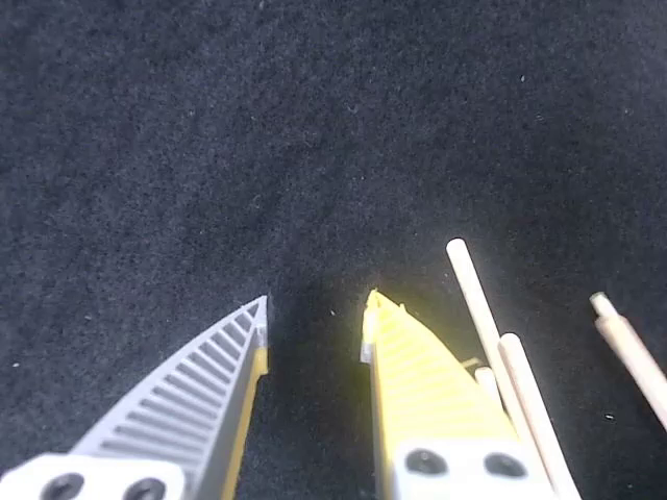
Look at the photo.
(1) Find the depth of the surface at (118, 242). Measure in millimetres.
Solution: It's 135 millimetres away.
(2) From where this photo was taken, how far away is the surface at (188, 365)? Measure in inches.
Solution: About 3.9 inches from the camera.
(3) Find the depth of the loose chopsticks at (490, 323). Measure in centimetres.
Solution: That's 14.3 centimetres.
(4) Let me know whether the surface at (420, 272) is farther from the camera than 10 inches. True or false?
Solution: false
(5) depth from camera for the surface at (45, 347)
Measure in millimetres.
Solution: I'd estimate 133 millimetres.
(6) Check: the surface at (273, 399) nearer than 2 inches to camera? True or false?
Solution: false
